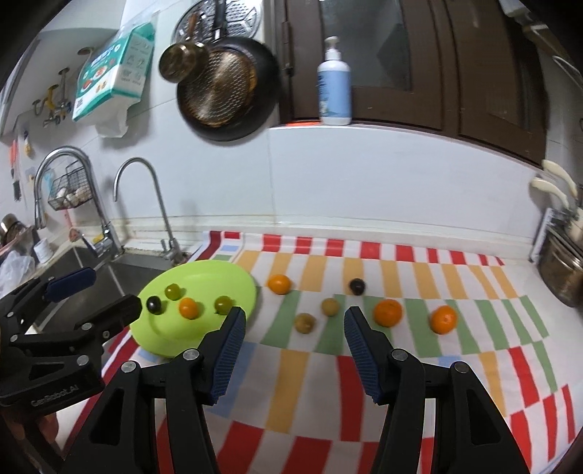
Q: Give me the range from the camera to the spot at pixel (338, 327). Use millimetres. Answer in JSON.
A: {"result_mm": 294}
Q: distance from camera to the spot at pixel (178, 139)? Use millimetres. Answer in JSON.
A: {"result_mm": 417}
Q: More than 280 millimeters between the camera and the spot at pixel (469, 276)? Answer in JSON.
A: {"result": true}
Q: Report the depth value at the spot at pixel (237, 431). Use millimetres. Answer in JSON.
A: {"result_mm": 171}
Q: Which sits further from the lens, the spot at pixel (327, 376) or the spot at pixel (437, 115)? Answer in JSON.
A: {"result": "spot at pixel (437, 115)"}
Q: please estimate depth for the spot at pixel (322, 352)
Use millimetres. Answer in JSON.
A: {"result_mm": 261}
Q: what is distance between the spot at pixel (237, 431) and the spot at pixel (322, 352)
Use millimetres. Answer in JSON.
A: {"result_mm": 143}
